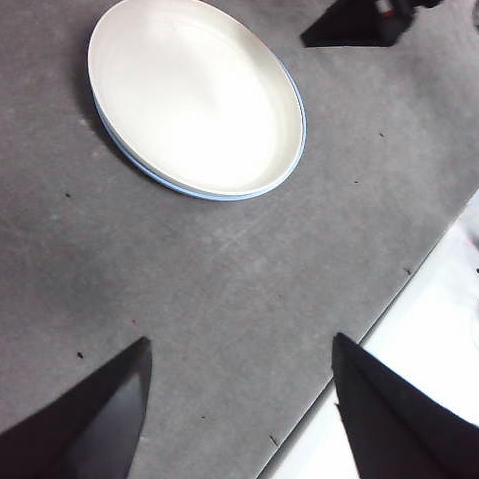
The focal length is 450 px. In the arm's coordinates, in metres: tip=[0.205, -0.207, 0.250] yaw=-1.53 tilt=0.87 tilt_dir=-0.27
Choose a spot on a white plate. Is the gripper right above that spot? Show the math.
White plate: pixel (199, 101)
Going straight down, the gripper lands at: (133, 418)
Offset right in the picture ≈ 0.030 m
Offset up in the picture ≈ 0.282 m
Picture right, in the arm's axes = (cos(yaw), sin(yaw)) = (cos(-1.53), sin(-1.53)) = (0.041, -0.999)
Picture up, in the arm's axes = (-sin(yaw), cos(yaw)) = (0.999, 0.041)
Move = offset right * picture right + offset up * picture up = 0.030 * (0.041, -0.999) + 0.282 * (0.999, 0.041) = (0.283, -0.018) m
New position = tip + move = (0.205, -0.207) + (0.283, -0.018) = (0.488, -0.225) m
Distance to move = sqrt(0.283^2 + (-0.018)^2) = 0.284 m
Lined up (within 0.02 m)? 0.284 >= 0.02, so no
